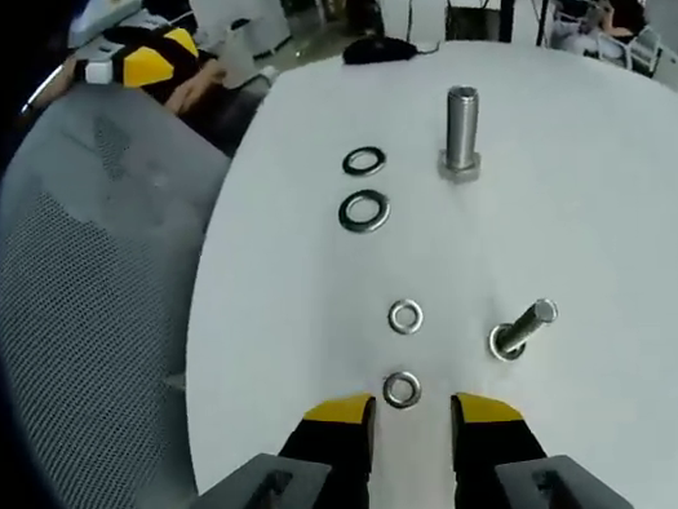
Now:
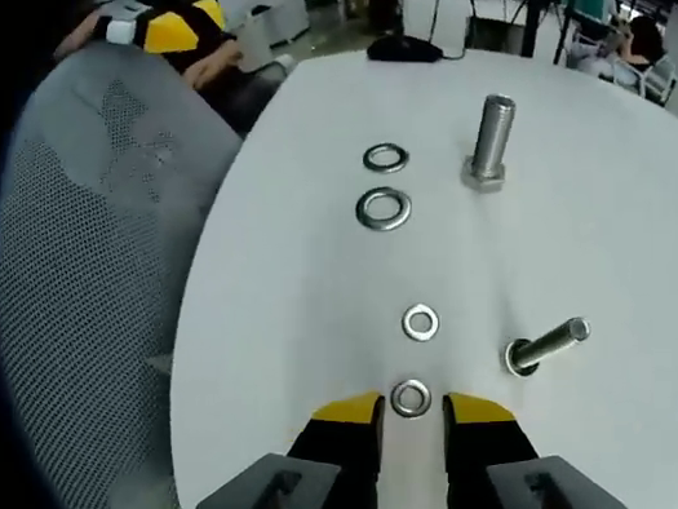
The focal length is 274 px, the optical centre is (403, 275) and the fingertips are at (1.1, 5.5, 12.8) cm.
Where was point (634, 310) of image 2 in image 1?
[622, 287]
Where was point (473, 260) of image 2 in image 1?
[453, 251]
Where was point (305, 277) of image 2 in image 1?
[297, 285]
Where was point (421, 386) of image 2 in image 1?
[411, 378]
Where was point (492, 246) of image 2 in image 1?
[471, 235]
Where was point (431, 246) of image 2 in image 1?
[412, 242]
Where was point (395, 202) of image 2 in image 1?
[376, 203]
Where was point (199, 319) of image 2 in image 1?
[206, 332]
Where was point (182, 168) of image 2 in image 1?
[176, 192]
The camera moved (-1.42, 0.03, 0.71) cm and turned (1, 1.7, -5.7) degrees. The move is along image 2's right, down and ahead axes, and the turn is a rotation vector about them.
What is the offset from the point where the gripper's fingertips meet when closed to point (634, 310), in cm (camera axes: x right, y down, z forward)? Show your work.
Same point in image 1: (622, 287)
Lens distortion: too large to triangulate
Depth ≈ 13.8 cm
Right of the camera ≈ 16.1 cm
Down from the camera ≈ 2.4 cm
Offset = (right, down, depth) − fingertips = (16.1, 2.4, 13.8) − (1.1, 5.5, 12.8) = (15.0, -3.1, 1.0) cm
Between the fingers? no
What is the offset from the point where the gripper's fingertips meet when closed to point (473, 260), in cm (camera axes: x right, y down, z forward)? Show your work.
Same point in image 1: (453, 251)
Lens distortion: small
Corrected for the turn = (453, 251) rotated by (-1, -1.7, 5.7) degrees = (446, 261)
Disparity in x = 446 − 473 = -27 px
Pixels from centre = 446 − 403 = 43 px
Depth = (focal length × move right − pixels from centre × move ahead) / disparity = (274 × (-1.42) − 43 × 0.71) / (-27) = (-389.08 − 30.53) / (-27) = -419.61 / (-27) = 15.5 cm
Right of the camera = (x − centre x) × depth / focal length = (473 − 403) × 15.5 / 274 = 4.0 cm
Down from the camera = (y − centre y) × depth / focal length = (260 − 275) × 15.5 / 274 = -0.8 cm
Offset = (right, down, depth) − fingertips = (4.0, -0.8, 15.5) − (1.1, 5.5, 12.8) = (2.9, -6.3, 2.7) cm
Between the fingers? no
